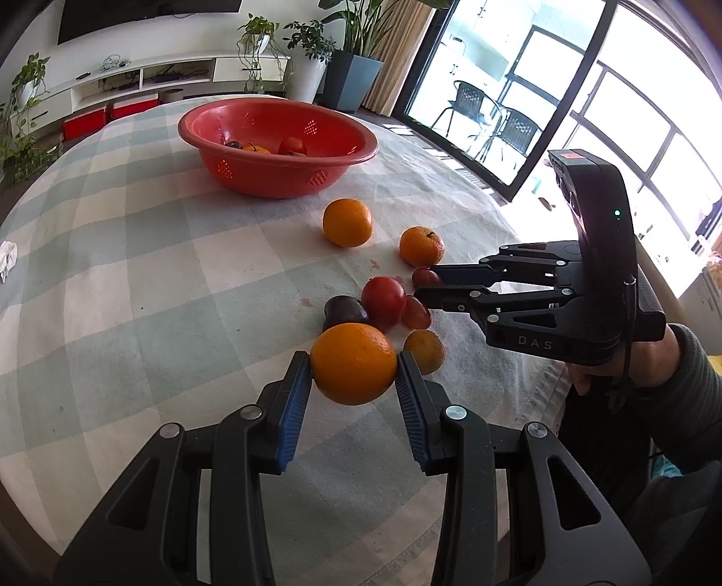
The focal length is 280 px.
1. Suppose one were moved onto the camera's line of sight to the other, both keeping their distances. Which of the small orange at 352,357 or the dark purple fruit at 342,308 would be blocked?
the dark purple fruit
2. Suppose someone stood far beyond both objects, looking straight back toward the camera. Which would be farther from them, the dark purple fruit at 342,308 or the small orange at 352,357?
the small orange
